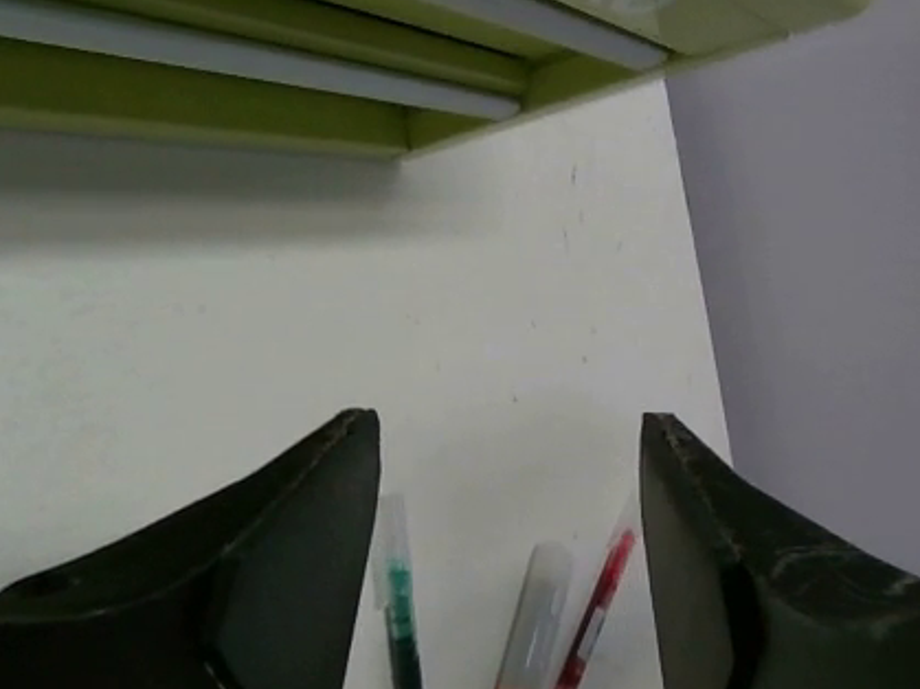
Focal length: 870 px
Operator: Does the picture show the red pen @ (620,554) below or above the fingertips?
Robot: below
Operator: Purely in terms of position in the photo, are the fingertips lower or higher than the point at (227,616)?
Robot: higher
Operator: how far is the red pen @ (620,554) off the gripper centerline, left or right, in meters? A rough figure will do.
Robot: 0.05 meters to the right
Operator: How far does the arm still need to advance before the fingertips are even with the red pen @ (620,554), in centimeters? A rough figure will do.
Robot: roughly 13 centimeters
